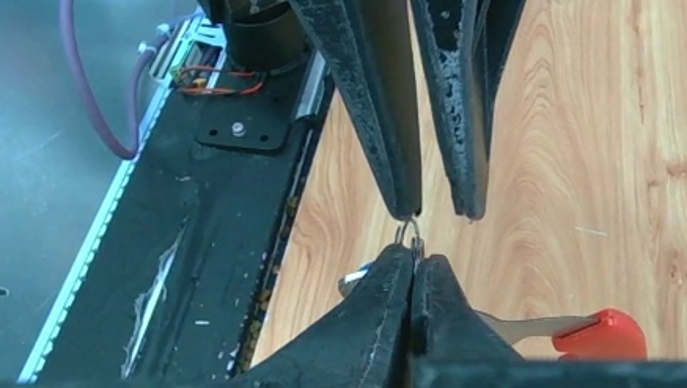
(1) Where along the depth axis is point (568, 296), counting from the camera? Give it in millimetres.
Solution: 439 mm.
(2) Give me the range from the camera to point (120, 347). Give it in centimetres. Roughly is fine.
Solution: 46 cm.
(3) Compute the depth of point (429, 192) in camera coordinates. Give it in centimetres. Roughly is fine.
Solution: 50 cm.
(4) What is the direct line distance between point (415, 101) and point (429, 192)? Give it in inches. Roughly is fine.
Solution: 14 in.
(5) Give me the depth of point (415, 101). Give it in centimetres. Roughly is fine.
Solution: 15 cm.
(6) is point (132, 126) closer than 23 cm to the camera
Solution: No.
